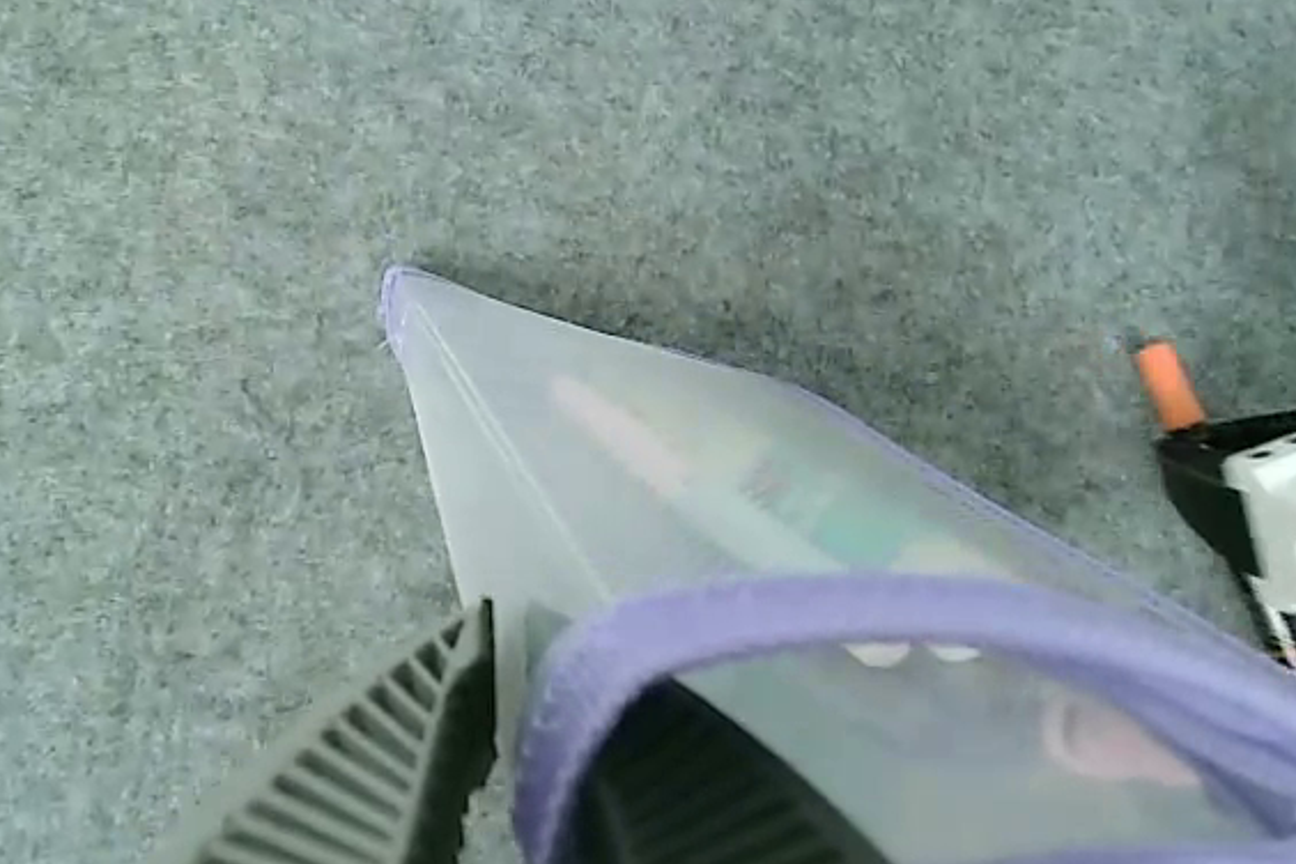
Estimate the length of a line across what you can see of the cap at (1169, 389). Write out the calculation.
Real span ≈ 3.0 cm
Edges: (1148, 341), (1187, 429)
Span in the image = √((1187 − 1148)² + (429 − 341)²) = 96 px
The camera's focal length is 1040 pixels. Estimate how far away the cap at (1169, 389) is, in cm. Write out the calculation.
Distance = focal length × real span / span in the image = 1040 × 3.0 / 96 = 32.5 cm
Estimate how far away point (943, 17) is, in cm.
33.7
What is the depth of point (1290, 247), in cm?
34.8
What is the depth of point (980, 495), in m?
0.323
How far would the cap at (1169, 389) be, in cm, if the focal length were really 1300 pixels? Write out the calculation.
Distance = focal length × real span / span in the image = 1300 × 3.0 / 96 = 40.6 cm
